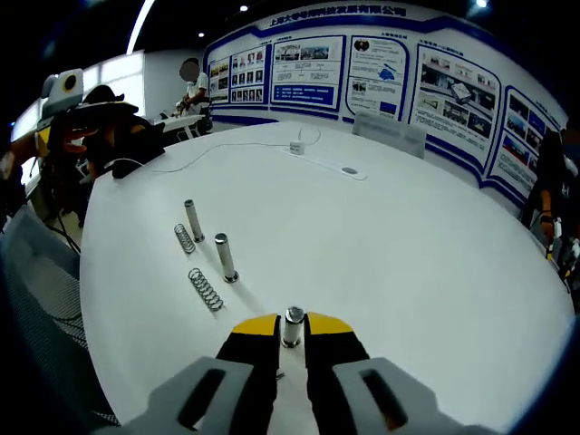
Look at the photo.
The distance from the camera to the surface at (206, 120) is 215 cm.
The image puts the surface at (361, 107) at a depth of 177 cm.
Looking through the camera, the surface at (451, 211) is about 36 cm away.
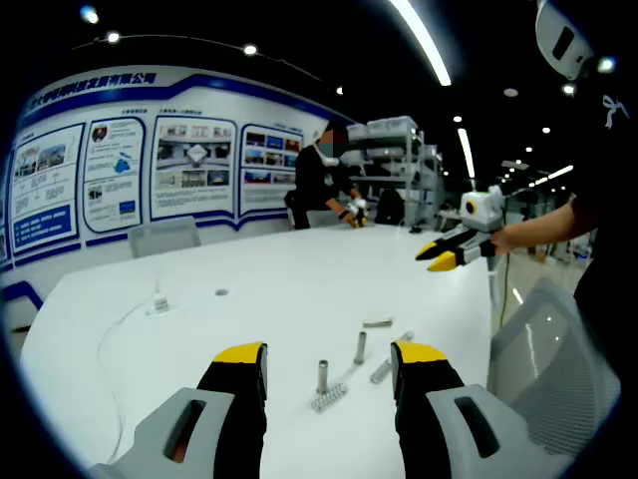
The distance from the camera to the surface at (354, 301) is 49 cm.
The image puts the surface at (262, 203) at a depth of 247 cm.
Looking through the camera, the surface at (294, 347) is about 33 cm away.
